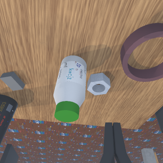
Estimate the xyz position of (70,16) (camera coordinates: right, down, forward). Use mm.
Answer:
(-13, -84, 180)

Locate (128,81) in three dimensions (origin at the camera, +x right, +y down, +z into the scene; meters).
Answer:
(0.094, 0.000, 0.259)

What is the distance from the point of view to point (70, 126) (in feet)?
6.657

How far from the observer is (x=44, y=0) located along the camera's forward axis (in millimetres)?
170

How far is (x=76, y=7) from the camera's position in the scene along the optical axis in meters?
0.171

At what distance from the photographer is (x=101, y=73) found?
0.802 feet

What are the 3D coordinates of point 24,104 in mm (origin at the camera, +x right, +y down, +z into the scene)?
(-132, 54, 334)

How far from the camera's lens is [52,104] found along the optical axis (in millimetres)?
329

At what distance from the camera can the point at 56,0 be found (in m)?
0.168

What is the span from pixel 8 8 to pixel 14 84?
0.432 ft

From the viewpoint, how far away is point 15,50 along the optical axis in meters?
0.226

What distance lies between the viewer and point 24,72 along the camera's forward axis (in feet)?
0.847

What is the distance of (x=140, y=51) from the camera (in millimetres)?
208

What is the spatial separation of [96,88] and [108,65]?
55mm
